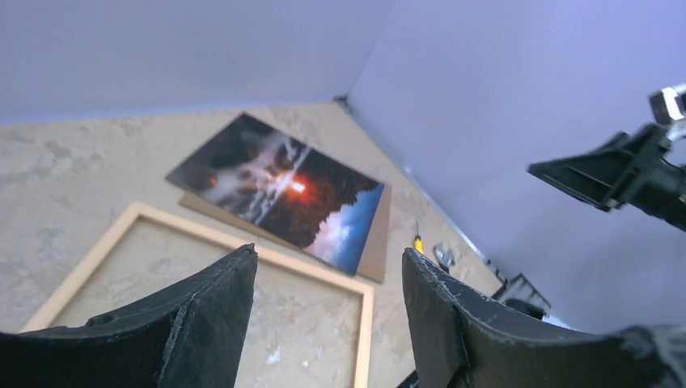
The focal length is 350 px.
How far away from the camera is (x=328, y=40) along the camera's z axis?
90.5 centimetres

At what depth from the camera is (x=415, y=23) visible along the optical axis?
0.909 metres

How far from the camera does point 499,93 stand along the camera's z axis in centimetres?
79.8

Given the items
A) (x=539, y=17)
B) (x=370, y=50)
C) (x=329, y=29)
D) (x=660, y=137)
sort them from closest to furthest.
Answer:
(x=660, y=137)
(x=539, y=17)
(x=329, y=29)
(x=370, y=50)

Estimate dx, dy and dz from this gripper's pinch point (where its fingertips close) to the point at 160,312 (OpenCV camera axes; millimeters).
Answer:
(-34, 2, -71)

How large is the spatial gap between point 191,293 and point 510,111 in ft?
2.751

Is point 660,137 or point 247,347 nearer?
point 660,137

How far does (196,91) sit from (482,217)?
758 mm

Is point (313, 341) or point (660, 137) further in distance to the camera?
point (313, 341)

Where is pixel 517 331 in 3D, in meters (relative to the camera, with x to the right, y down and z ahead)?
(0.032, 0.025, 0.065)

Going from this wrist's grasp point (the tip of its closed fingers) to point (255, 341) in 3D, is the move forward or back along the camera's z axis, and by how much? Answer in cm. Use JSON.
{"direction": "forward", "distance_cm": 35.9}

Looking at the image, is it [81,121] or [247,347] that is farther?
[81,121]

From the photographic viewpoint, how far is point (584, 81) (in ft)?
2.214

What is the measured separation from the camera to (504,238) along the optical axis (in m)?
0.874

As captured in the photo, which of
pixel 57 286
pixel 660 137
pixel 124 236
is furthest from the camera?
pixel 124 236

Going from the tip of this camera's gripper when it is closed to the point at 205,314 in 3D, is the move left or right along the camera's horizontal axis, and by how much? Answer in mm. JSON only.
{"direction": "left", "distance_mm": 30}

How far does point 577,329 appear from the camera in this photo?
79.9 cm

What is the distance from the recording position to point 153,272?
20.22 inches

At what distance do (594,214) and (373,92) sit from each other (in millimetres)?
664

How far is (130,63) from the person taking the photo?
646mm

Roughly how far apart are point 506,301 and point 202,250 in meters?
0.643

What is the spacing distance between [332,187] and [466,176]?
0.365 metres

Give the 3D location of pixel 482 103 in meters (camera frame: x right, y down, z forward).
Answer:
(0.321, -0.226, 0.830)

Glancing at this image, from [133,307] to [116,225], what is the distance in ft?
1.800

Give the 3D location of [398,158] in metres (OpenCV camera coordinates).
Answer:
(0.151, -0.118, 1.053)

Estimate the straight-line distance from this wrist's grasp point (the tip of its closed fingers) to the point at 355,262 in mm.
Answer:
541

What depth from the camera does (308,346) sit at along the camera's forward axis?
0.535 m
